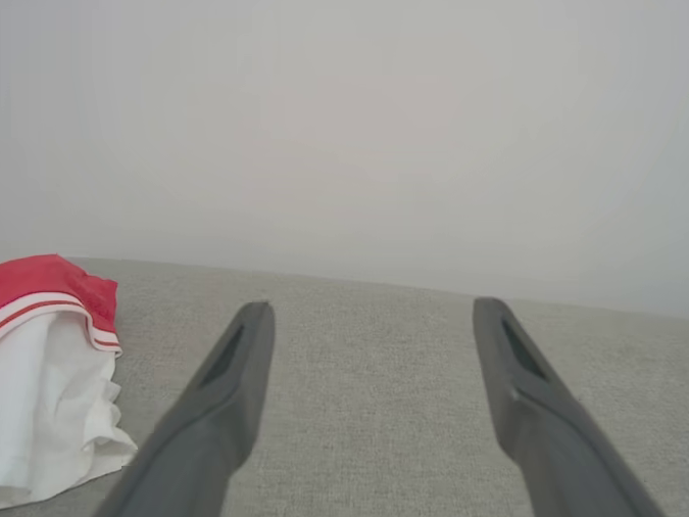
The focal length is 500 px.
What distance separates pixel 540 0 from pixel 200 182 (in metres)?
0.427

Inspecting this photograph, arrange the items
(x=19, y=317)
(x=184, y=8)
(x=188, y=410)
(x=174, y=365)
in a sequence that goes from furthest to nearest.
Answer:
(x=184, y=8)
(x=174, y=365)
(x=19, y=317)
(x=188, y=410)

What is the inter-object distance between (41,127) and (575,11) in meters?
0.599

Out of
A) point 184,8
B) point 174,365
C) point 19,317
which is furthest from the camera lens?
point 184,8

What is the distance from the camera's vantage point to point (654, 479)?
0.272 meters

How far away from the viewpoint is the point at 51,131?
57.4 centimetres

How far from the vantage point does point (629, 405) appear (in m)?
0.321

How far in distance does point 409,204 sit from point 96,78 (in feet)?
1.233

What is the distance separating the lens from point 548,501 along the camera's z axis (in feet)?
0.220

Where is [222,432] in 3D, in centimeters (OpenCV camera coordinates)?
(-1.7, 2.5, 7.5)

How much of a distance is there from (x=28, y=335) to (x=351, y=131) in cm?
39.0

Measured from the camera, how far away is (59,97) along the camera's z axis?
0.556 meters

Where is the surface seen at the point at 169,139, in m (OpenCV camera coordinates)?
(-0.197, -0.136, 0.575)

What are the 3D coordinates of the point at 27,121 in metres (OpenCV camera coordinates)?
(-0.354, -0.154, 0.570)

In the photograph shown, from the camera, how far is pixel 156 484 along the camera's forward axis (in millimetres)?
64

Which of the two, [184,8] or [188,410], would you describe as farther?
[184,8]

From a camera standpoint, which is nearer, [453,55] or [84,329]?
[84,329]

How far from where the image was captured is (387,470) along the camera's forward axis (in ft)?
0.898

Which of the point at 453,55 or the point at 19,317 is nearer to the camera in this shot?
the point at 19,317

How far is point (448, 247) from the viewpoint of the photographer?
0.630 m

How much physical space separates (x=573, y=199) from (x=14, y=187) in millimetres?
672

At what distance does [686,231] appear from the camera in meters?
0.602

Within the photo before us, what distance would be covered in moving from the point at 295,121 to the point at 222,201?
0.135 m
